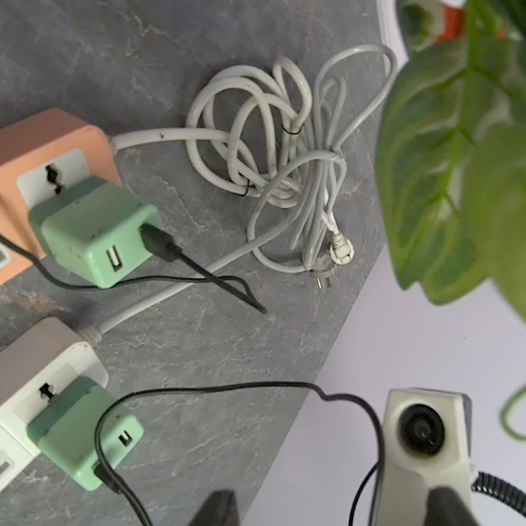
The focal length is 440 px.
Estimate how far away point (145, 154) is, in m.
0.29
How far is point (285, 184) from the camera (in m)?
0.41
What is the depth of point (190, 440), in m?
0.46
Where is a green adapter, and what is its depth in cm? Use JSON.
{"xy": [87, 222], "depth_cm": 20.0}
